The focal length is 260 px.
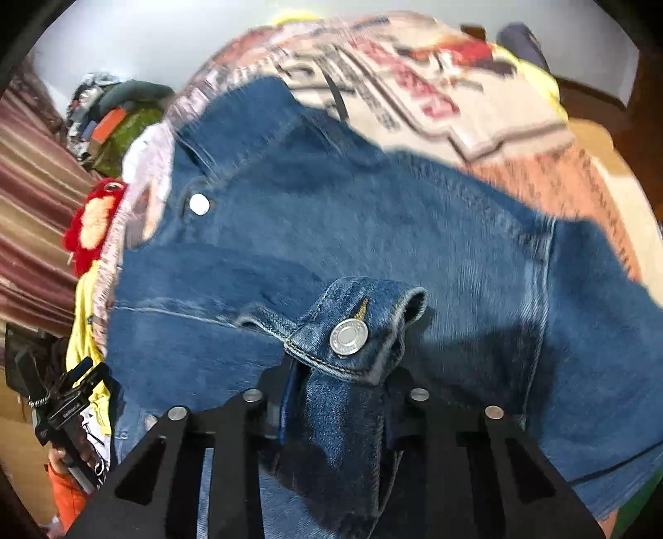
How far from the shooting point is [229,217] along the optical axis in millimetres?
189

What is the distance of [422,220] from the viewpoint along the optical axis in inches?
5.74

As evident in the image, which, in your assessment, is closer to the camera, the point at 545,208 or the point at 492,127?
the point at 545,208

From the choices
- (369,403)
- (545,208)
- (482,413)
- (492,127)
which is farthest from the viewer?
(492,127)

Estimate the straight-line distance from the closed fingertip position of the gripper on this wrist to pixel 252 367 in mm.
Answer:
54

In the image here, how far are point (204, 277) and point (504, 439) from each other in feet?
0.66

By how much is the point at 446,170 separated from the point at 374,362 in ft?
0.42

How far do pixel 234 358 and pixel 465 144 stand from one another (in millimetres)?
233

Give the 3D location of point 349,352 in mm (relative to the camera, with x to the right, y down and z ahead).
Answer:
(6, 27, 92)

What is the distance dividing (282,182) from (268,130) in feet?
0.15

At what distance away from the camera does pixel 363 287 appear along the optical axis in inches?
4.20

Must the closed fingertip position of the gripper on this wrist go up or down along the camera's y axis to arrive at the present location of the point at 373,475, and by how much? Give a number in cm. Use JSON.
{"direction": "down", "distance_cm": 4.0}

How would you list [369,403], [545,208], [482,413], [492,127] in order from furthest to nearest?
1. [492,127]
2. [545,208]
3. [369,403]
4. [482,413]

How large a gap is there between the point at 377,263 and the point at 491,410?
3.98 inches

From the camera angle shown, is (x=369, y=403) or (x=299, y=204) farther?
(x=299, y=204)

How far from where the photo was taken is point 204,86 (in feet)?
1.34

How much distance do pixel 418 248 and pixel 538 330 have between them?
83mm

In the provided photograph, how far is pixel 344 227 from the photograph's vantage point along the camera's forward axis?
15.9cm

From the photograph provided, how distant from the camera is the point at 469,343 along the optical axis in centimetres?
11.6

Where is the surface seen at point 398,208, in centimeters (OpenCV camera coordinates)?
(4.1, -4.4, 15.2)

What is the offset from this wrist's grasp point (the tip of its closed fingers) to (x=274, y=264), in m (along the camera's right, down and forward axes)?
(-0.041, -0.046, 0.035)

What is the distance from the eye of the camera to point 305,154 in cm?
16.9

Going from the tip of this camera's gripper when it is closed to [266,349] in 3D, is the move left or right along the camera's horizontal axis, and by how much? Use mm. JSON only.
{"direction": "left", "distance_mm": 41}

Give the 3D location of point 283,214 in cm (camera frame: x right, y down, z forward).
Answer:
(-3.6, -4.6, 17.5)

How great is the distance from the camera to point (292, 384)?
3.49 inches

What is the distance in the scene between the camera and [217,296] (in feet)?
0.55

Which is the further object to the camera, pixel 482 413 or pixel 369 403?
pixel 369 403
